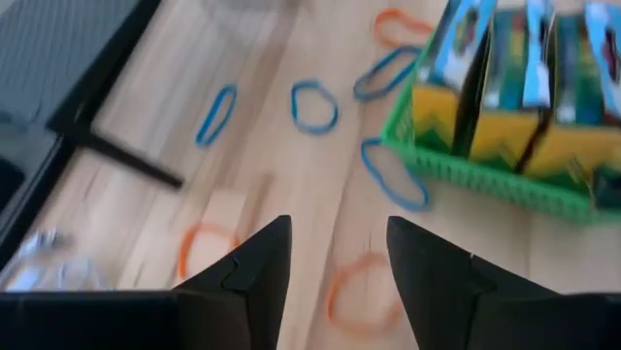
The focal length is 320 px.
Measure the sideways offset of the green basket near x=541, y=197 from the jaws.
Should be 5.1 in right.
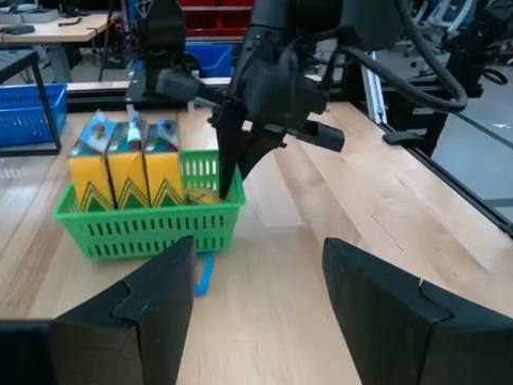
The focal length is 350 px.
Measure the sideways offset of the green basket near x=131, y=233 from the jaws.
Should be 3.6 in left.
